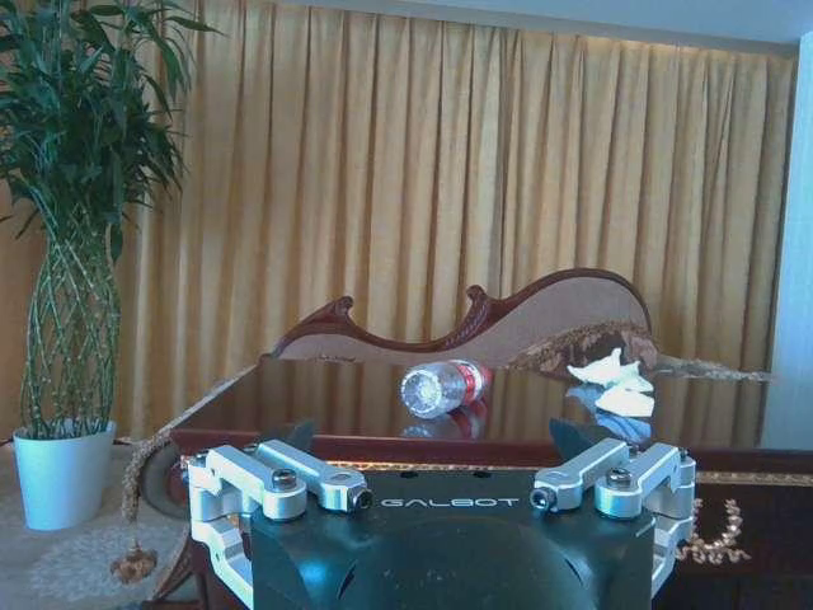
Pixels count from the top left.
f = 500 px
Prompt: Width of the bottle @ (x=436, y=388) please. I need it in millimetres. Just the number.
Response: 61

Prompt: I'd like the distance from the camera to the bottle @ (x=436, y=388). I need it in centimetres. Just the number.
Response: 57.4

